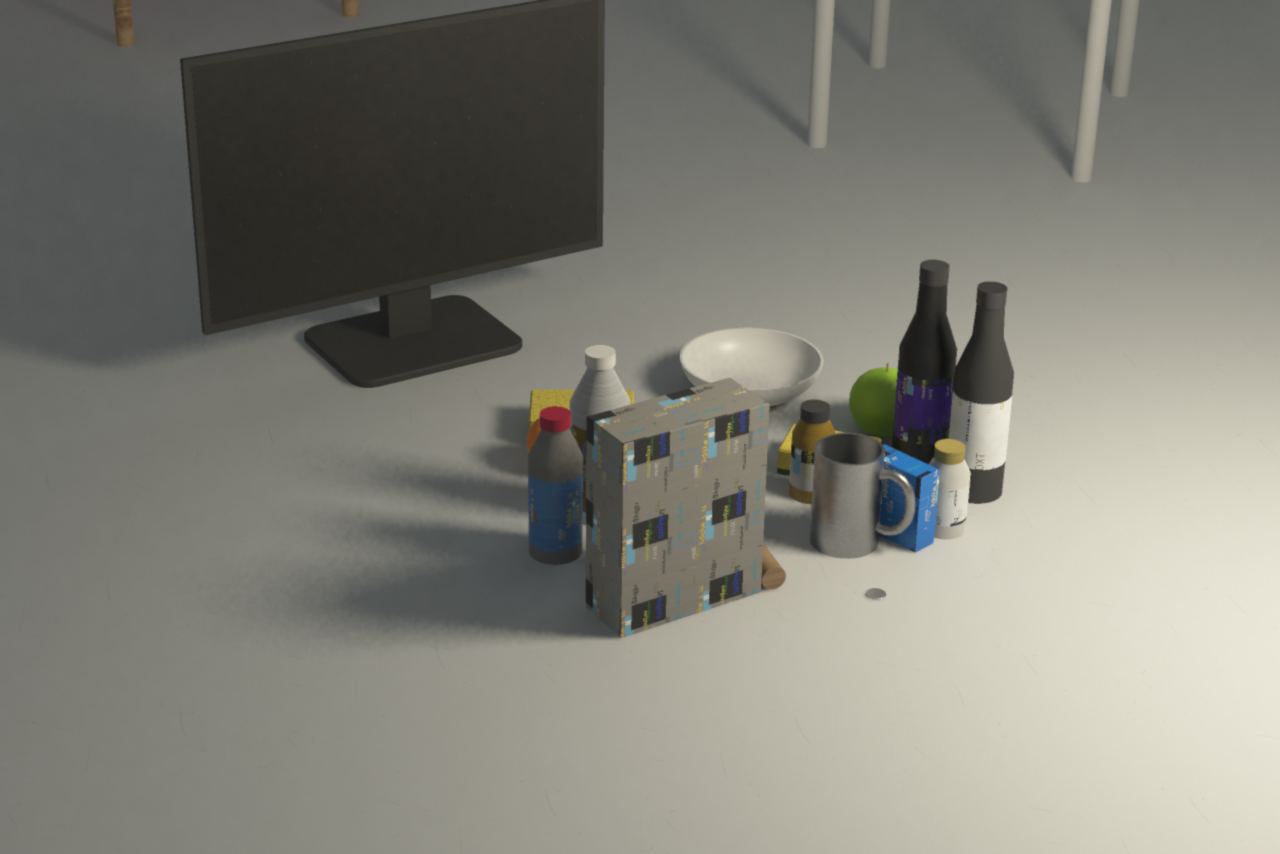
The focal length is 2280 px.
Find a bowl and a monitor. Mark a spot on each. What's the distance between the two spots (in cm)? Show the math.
Bowl: at (754, 361), depth ≈ 262.5 cm
Monitor: at (395, 177), depth ≈ 257.1 cm
Offset across the image ≈ 45.6 cm
Depth offset = 262.5 - 257.1 = 5.4 cm
Straight-line distance = √(offset across the image² + depth offset²) = √(45.6² + 5.4²) = 45.9 cm
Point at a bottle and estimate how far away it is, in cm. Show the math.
Pixel: (925, 369)
Edges: (898, 359), (955, 364)
Size in pixels = √((955 - 898)² + (364 - 359)²) = 57 px
Physical size ≈ 5.8 cm
Depth = focal length × physical size / size in pixels = 2280 × 5.8 / 57 = 232.0 cm
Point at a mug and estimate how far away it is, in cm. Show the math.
Pixel: (852, 496)
Edges: (860, 556), (867, 436)
Size in pixels = √((867 - 860)² + (556 - 436)²) = 120 px
Physical size ≈ 11.9 cm
Depth = focal length × physical size / size in pixels = 2280 × 11.9 / 120 = 226.1 cm
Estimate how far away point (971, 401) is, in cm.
230.9
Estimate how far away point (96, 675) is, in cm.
205.6
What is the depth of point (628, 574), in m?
2.095
